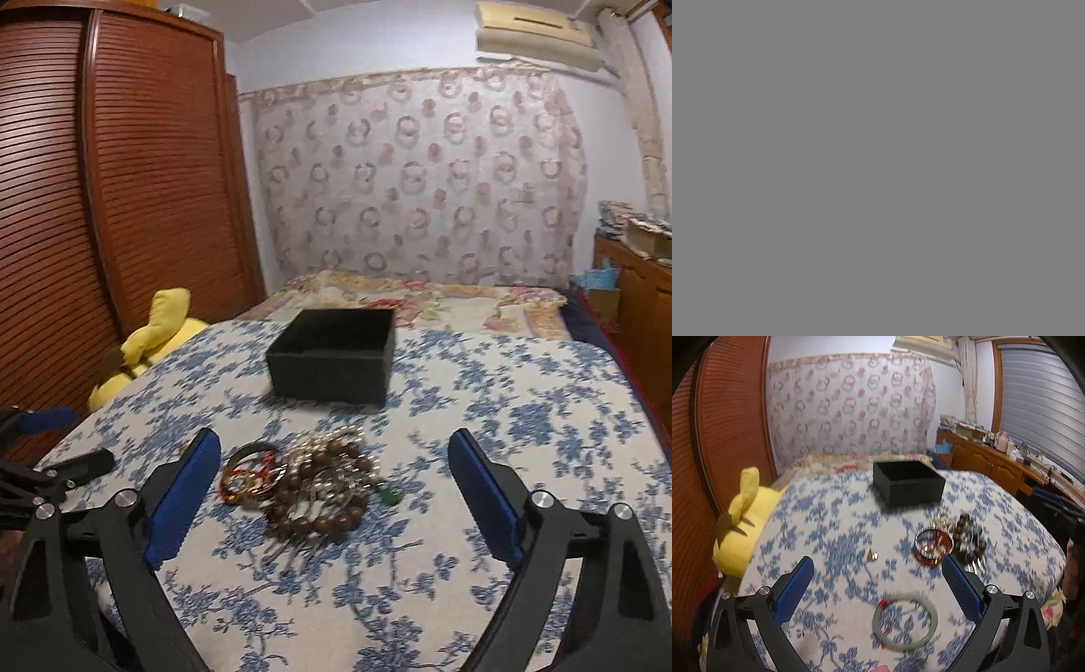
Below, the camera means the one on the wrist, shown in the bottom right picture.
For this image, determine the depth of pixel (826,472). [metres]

about 1.171 m

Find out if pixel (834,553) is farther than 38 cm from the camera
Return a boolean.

false

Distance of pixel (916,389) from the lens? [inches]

about 65.6 in

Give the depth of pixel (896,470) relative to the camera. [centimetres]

about 40.2 cm

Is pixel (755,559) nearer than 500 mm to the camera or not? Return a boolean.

true

